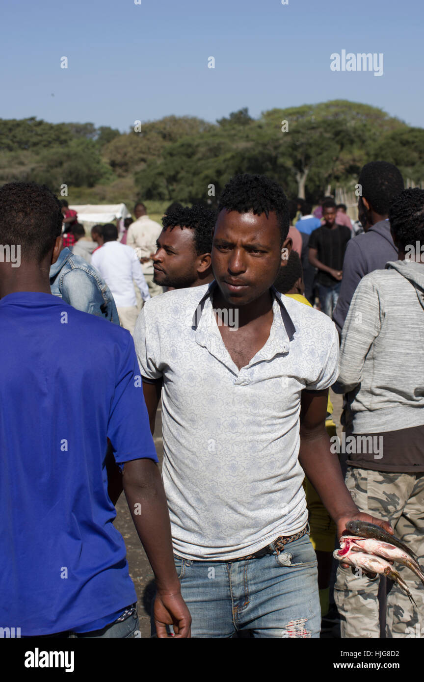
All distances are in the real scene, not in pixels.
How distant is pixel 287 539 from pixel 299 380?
1.68ft

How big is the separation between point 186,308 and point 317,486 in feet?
2.65

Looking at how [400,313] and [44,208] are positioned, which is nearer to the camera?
[44,208]

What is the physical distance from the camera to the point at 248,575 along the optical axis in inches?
85.4

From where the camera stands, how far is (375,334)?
9.92 feet

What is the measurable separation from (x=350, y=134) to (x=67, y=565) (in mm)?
59889

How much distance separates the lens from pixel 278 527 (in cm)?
221

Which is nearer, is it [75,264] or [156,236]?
[75,264]

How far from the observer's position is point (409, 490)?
3.06 metres

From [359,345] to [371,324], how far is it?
103mm

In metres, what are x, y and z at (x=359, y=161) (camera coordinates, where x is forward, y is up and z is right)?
(58.31, 15.13, 12.41)

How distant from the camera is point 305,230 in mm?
11312

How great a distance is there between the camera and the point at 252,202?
226 centimetres

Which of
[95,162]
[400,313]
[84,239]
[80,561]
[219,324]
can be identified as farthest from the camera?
[95,162]

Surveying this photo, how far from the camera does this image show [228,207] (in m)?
2.31

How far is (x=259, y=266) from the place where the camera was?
2.25 metres

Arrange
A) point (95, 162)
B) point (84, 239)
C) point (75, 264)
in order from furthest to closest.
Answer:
point (95, 162)
point (84, 239)
point (75, 264)

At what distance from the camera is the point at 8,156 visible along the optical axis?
70750 millimetres

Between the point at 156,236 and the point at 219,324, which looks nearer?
the point at 219,324

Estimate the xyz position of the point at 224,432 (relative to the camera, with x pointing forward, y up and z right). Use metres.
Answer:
(2.14, -0.28, 0.04)

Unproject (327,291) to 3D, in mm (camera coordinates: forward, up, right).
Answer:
(9523, 678, 1588)

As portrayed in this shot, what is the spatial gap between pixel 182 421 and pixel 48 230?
720 mm

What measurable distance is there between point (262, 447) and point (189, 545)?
381 mm
